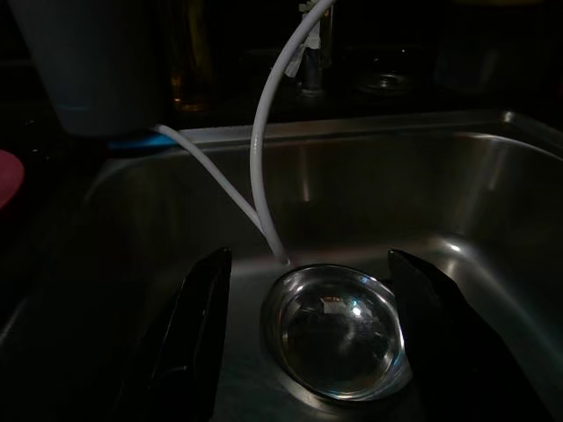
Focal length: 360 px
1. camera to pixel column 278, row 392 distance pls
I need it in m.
0.360 m
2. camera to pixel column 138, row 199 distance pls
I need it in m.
0.379 m
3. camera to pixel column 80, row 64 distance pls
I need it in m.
0.321 m
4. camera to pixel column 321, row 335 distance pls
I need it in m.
0.379 m
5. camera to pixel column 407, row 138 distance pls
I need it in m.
0.430 m
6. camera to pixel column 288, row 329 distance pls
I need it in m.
0.377 m
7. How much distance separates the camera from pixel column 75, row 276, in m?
0.277 m
